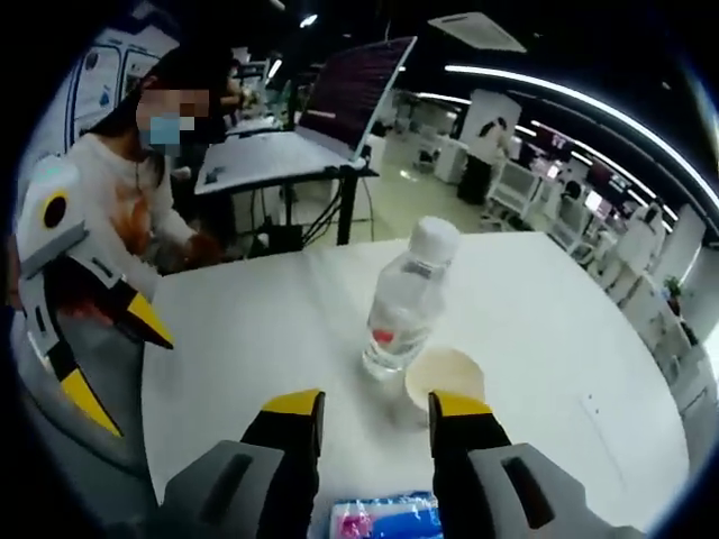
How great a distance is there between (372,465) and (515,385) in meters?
0.219

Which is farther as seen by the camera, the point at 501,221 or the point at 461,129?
the point at 461,129

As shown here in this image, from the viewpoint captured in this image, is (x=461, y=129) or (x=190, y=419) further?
(x=461, y=129)

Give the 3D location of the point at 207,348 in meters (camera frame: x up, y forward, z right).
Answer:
(-0.084, 0.230, -0.197)

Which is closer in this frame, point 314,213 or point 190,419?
point 190,419

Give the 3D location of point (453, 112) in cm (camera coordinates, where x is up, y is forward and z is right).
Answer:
(313.5, 346.6, 156.1)

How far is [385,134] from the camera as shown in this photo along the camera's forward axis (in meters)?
4.225

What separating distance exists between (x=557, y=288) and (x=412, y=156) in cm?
412.8

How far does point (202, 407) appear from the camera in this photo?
0.582 feet

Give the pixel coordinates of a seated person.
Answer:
[124,191]

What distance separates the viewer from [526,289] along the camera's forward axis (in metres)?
0.441

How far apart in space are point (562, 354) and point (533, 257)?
1.126 ft

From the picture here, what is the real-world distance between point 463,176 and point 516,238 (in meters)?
2.743

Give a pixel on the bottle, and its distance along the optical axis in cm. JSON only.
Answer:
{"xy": [407, 303], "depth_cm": 17.3}

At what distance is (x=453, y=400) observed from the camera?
0.292 ft

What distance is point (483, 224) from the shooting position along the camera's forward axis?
8.441 feet

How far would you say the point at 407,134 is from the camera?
4058mm

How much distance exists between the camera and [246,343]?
251 mm

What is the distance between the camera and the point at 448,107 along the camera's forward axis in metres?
3.443
